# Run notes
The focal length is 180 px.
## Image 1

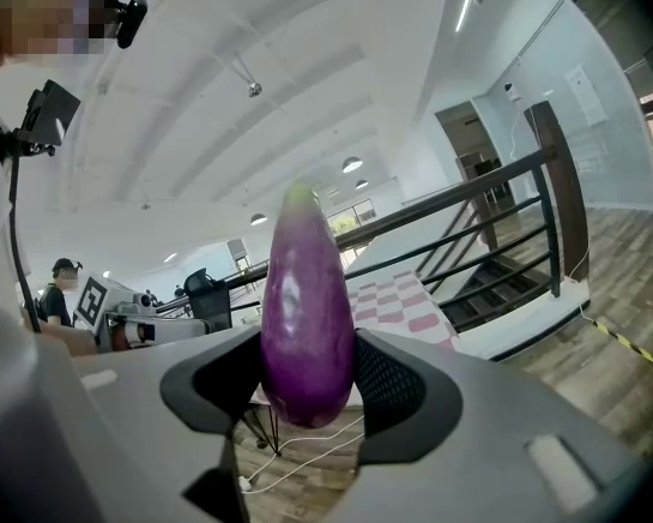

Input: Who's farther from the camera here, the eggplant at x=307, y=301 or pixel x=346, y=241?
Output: Pixel x=346, y=241
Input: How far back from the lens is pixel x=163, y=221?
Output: 4.03 metres
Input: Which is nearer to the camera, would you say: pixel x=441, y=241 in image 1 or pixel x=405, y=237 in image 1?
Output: Pixel x=441, y=241 in image 1
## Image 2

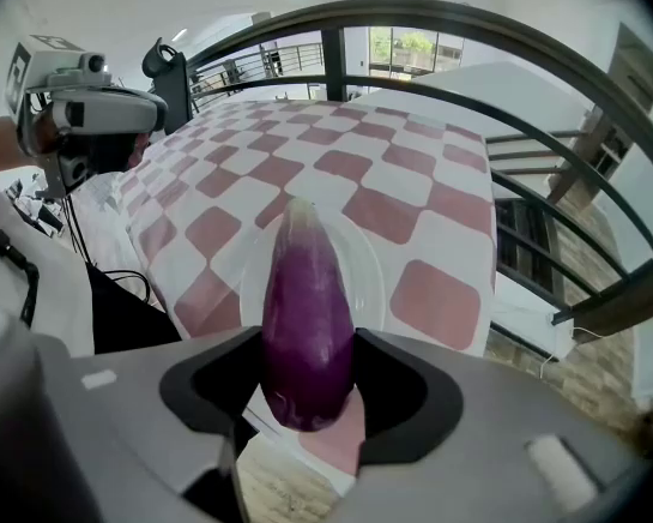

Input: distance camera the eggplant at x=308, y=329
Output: 0.09 metres
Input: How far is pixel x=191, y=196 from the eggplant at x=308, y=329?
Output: 0.32 metres
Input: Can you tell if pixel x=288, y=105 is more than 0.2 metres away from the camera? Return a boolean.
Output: True
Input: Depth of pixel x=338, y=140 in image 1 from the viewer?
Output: 4.47 metres
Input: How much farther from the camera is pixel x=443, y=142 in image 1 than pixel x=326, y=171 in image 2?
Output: 2.32 metres
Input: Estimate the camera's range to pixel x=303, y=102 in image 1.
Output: 2.82 metres
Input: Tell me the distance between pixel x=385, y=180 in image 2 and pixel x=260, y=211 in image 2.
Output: 0.18 metres
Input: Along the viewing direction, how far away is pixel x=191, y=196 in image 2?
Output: 0.26 metres
